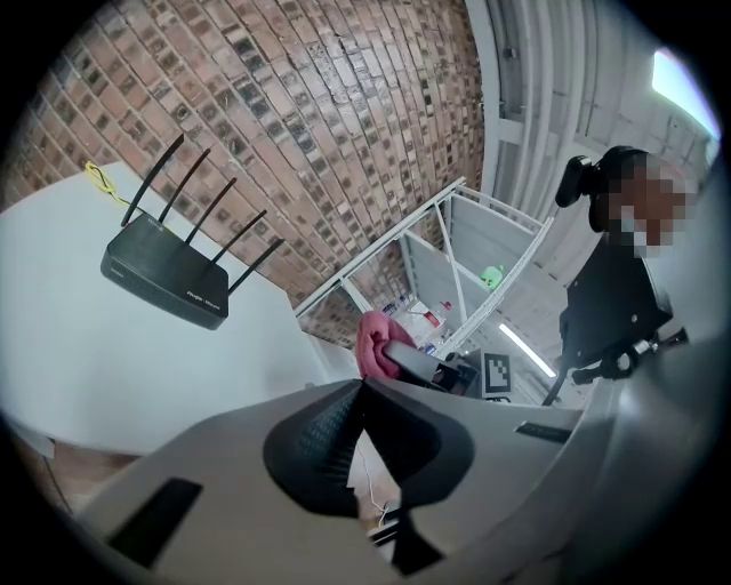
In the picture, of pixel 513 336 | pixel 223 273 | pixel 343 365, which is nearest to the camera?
pixel 223 273

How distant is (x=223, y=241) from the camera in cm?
51.3

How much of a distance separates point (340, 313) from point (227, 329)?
905mm

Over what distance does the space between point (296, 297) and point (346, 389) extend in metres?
0.870

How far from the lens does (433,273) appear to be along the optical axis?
1.016 metres

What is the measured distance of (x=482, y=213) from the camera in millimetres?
872

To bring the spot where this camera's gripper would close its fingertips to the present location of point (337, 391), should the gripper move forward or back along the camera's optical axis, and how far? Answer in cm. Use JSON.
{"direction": "back", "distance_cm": 2.2}

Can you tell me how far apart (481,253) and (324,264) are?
1.095 meters

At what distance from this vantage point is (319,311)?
1.075 meters

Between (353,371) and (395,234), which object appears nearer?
(395,234)

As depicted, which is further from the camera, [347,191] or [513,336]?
[513,336]

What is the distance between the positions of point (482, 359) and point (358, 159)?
0.768 m

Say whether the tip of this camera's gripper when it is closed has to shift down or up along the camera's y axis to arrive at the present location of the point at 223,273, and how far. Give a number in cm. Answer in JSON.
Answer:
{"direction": "up", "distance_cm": 9.4}

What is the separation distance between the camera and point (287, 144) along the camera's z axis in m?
0.441

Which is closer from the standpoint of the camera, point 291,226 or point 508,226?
point 291,226

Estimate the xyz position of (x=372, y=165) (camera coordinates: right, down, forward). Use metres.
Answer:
(0.032, -0.539, 0.655)

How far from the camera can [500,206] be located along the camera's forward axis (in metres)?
0.770

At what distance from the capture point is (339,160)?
0.572m

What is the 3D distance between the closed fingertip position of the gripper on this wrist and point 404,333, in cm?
15.0

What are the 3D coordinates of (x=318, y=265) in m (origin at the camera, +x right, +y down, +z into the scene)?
(-0.237, -0.119, 0.840)

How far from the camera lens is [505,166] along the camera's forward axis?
132.3cm

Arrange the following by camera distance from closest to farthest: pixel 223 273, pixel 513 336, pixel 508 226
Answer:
pixel 223 273
pixel 508 226
pixel 513 336

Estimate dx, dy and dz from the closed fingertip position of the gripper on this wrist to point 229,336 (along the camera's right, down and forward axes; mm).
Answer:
(-312, 52, 210)

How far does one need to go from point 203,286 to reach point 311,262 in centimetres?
54.2

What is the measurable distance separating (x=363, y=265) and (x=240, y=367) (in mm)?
843

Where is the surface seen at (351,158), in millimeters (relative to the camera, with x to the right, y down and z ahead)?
(-57, -521, 589)

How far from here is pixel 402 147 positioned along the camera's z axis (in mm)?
662
